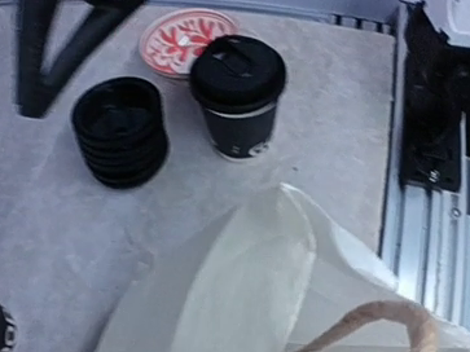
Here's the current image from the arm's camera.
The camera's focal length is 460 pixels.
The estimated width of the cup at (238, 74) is 8 centimeters.
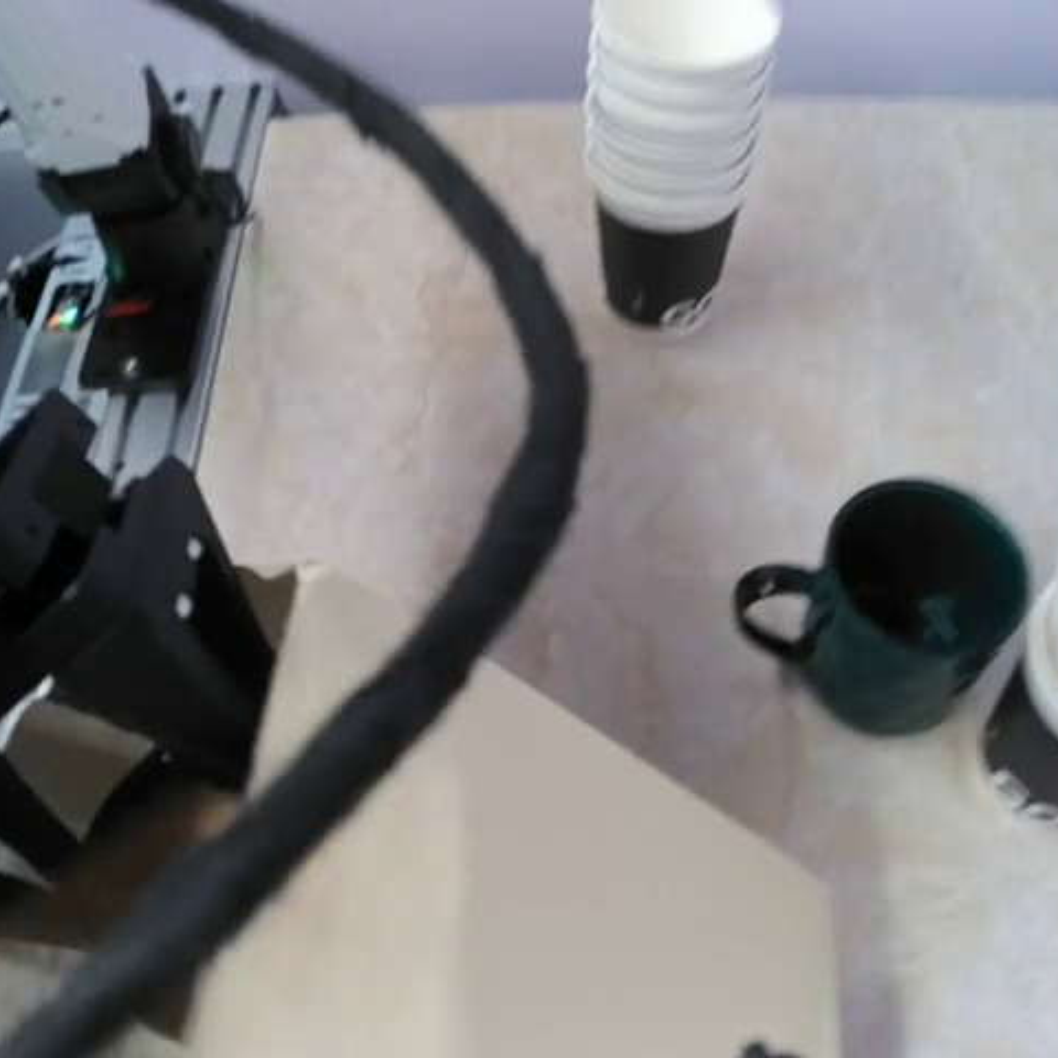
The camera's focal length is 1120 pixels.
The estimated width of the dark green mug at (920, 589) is 11 centimeters.
